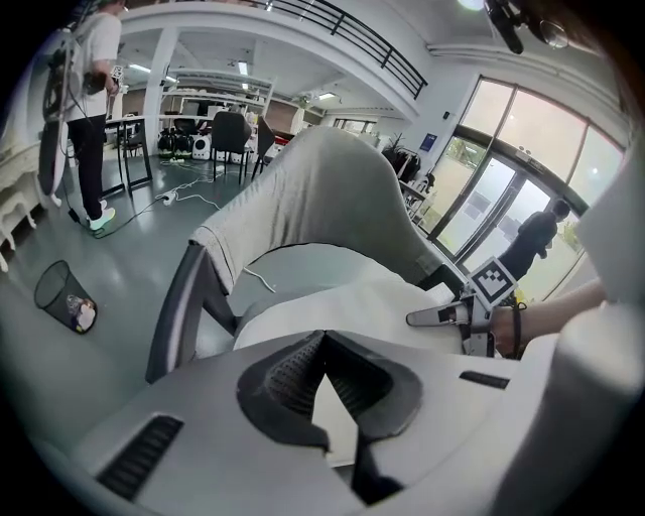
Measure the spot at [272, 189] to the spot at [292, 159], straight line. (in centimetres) approximately 7.0 cm
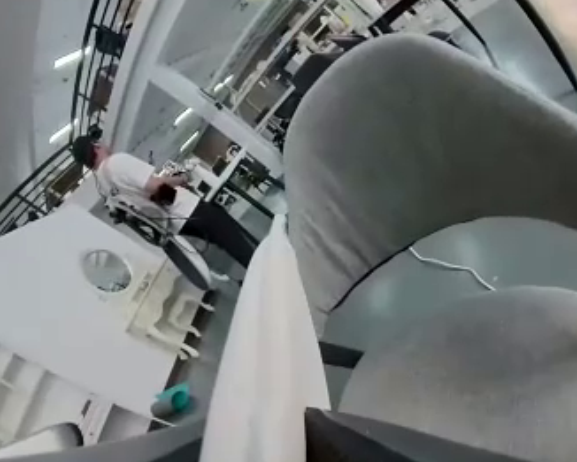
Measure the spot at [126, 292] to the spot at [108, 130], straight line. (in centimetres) approximately 290.2 cm
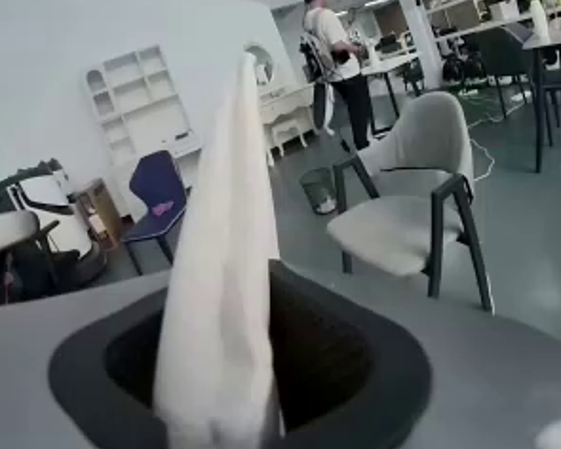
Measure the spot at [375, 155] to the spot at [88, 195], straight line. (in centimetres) approximately 263.1 cm
